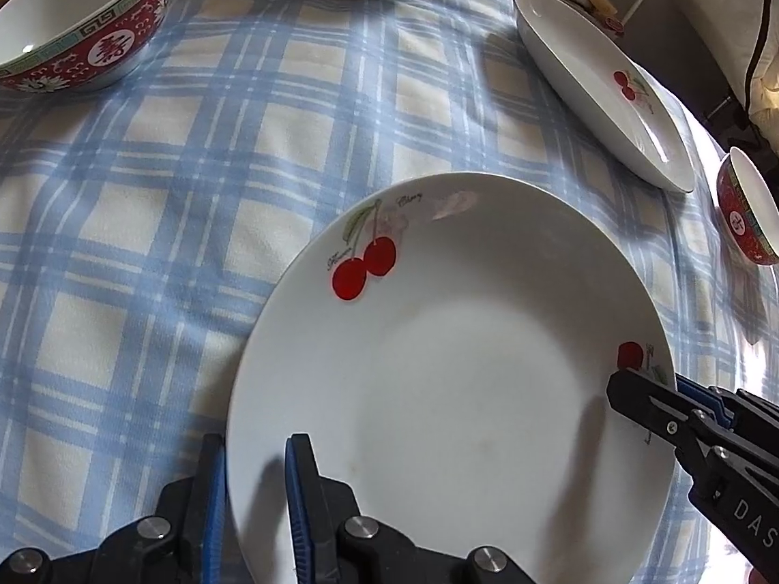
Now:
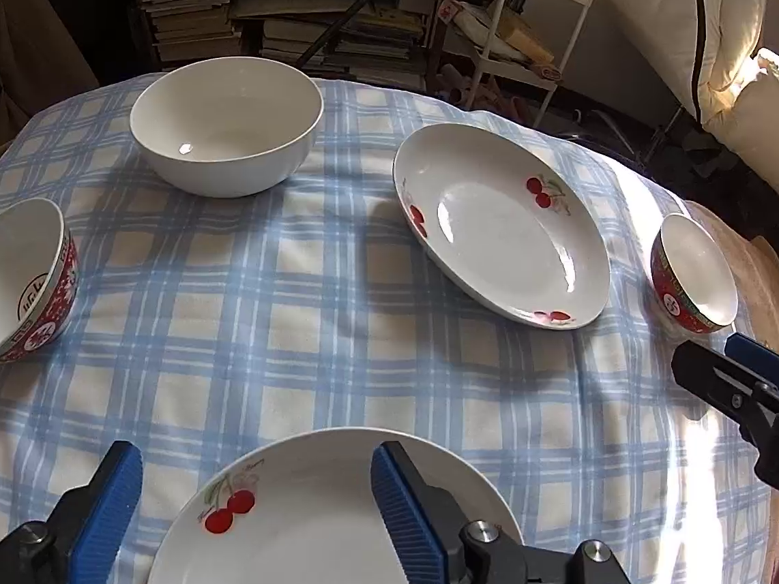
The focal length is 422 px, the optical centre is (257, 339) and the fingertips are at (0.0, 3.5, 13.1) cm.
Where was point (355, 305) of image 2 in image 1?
[481, 100]
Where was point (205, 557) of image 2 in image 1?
[323, 330]
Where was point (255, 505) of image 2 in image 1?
[395, 265]
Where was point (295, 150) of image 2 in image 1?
out of view
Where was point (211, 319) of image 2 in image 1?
[332, 65]
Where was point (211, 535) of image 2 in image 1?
[336, 299]
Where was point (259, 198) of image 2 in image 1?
out of view
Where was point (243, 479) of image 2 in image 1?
[391, 218]
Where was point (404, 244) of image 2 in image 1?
[520, 69]
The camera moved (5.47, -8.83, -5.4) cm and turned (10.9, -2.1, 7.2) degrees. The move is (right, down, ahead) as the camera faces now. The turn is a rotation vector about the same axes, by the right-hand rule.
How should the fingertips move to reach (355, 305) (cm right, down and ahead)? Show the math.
Match in image 1: (481, 100)
Lens distortion: too large to triangulate
Depth ≈ 24.9 cm
Right of the camera = (x - centre x) × depth / focal length = (355 - 257) × 24.9 / 422 = 5.8 cm
Down from the camera = (y - centre y) × depth / focal length = (305 - 339) × 24.9 / 422 = -2.0 cm
Offset = (right, down, depth) - fingertips = (5.8, -2.0, 24.9) - (0.0, 3.5, 13.1) = (5.8, -5.5, 11.8) cm
Between the fingers? no
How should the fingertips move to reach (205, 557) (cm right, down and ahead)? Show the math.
Match in image 1: (323, 330)
Lens distortion: too large to triangulate
Depth ≈ 18.7 cm
Right of the camera ≈ -2.6 cm
Down from the camera ≈ 10.8 cm
Offset = (right, down, depth) - fingertips = (-2.6, 10.8, 18.7) - (0.0, 3.5, 13.1) = (-2.6, 7.3, 5.6) cm
Between the fingers? no
